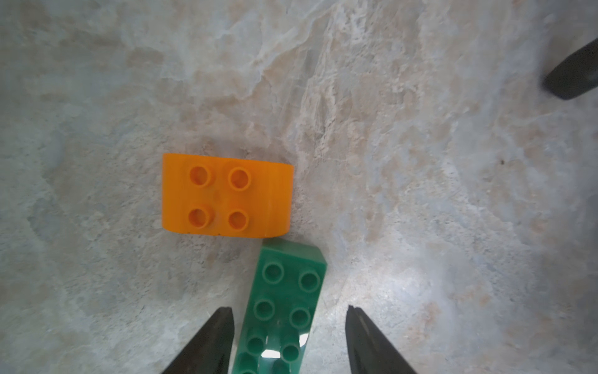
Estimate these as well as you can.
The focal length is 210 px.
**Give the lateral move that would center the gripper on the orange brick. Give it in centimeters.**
Around 2.7 cm left.

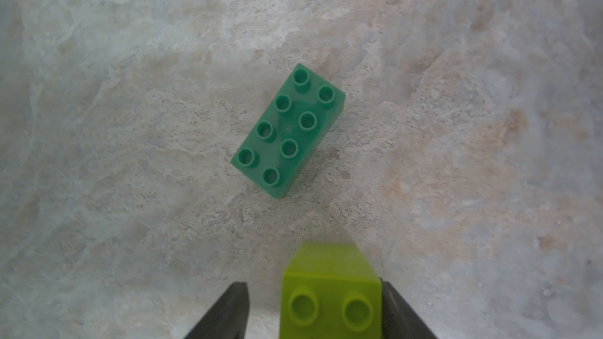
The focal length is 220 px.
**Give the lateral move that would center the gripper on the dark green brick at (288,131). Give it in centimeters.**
Around 1.2 cm left.

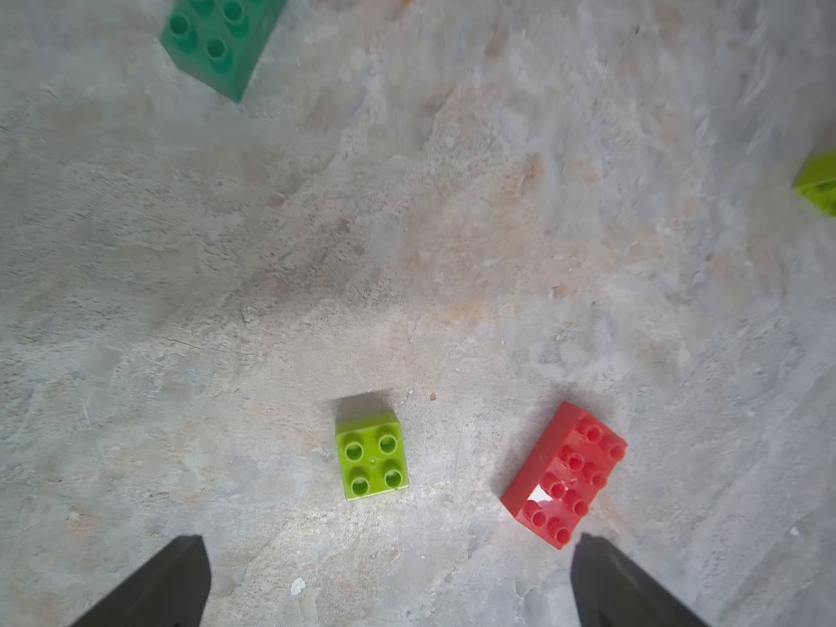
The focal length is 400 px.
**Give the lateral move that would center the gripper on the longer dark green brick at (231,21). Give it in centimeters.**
Around 6.6 cm left.

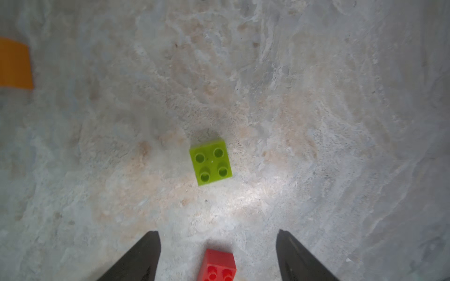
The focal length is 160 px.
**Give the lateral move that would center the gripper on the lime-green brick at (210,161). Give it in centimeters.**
Around 0.7 cm left.

